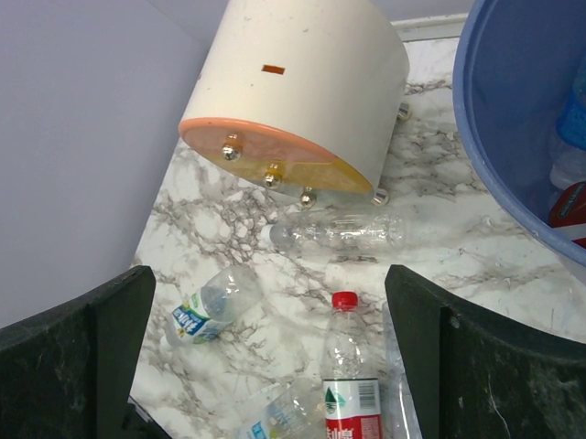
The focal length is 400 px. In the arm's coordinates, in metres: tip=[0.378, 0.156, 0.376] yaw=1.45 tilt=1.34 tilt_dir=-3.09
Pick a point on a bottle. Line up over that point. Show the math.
Bottle: at (343, 383)
Going straight down, the gripper lands at: (481, 347)
Error right in the picture ≈ -0.136 m
Error up in the picture ≈ -0.033 m
Picture right, in the arm's axes = (cos(yaw), sin(yaw)) = (cos(1.45), sin(1.45)) = (0.121, 0.993)
Picture up, in the arm's axes = (-sin(yaw), cos(yaw)) = (-0.993, 0.121)
Move = error right × picture right + error up × picture up = -0.136 × (0.121, 0.993) + (-0.033) × (-0.993, 0.121) = (0.016, -0.139) m
Goal = tip + move = (0.378, 0.156) + (0.016, -0.139) = (0.394, 0.017) m
Distance to move = √(0.016² + (-0.139)²) = 0.140 m
Already lined up (within 0.02 m)? 0.140 ≥ 0.02, so no
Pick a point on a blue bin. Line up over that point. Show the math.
Blue bin: at (526, 38)
Going straight down, the gripper lands at: (481, 347)
Error right in the picture ≈ 0.107 m
Error up in the picture ≈ 0.161 m
Picture right, in the arm's axes = (cos(yaw), sin(yaw)) = (cos(1.45), sin(1.45)) = (0.121, 0.993)
Picture up, in the arm's axes = (-sin(yaw), cos(yaw)) = (-0.993, 0.121)
Move = error right × picture right + error up × picture up = 0.107 × (0.121, 0.993) + 0.161 × (-0.993, 0.121) = (-0.147, 0.126) m
Goal = tip + move = (0.378, 0.156) + (-0.147, 0.126) = (0.231, 0.282) m
Distance to move = √((-0.147)² + 0.126²) = 0.194 m
Already lined up (within 0.02 m)? 0.194 ≥ 0.02, so no
